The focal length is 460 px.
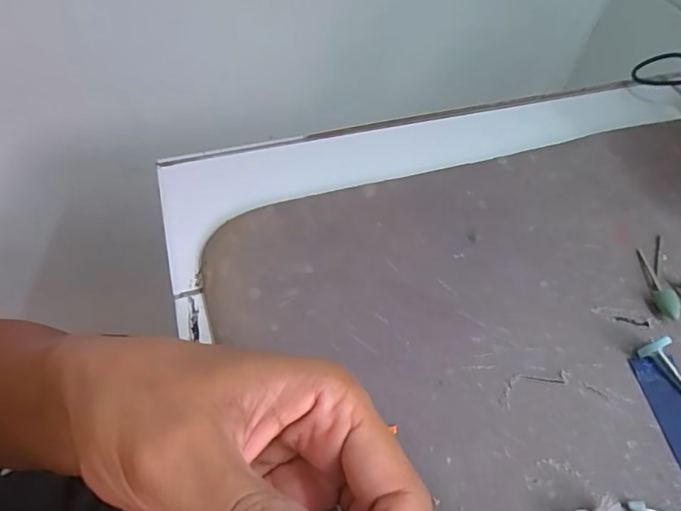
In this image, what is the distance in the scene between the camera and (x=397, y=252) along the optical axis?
0.814ft

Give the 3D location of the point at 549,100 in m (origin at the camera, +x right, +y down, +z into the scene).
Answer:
(0.160, -0.118, 0.350)

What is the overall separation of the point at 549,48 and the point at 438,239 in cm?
43.5

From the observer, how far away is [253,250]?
24.6cm

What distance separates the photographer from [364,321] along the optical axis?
0.224 m

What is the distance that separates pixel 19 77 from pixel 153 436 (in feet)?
1.381

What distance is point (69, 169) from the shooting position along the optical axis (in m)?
0.490

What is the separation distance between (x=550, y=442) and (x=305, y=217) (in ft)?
0.531

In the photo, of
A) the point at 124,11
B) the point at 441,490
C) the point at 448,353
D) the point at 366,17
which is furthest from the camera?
the point at 366,17

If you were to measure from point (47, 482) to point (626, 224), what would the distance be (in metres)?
0.460

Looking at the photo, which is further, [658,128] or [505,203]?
[658,128]

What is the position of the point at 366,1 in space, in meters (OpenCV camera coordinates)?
(0.023, -0.222, 0.404)

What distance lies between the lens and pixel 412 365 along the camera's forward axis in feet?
0.689

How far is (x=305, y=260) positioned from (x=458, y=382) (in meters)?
0.098

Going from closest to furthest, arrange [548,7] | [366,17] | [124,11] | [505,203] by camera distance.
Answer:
[505,203], [124,11], [366,17], [548,7]

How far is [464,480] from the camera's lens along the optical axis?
0.181 meters

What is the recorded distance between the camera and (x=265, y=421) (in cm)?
13.6

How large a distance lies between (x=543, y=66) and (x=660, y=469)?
0.521 metres

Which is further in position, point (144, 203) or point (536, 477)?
point (144, 203)

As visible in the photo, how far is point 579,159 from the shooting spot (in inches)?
11.73

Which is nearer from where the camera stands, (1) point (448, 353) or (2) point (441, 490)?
(2) point (441, 490)

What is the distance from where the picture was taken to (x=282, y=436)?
0.480 feet

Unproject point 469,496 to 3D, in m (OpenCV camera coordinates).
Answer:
(0.050, 0.093, 0.177)
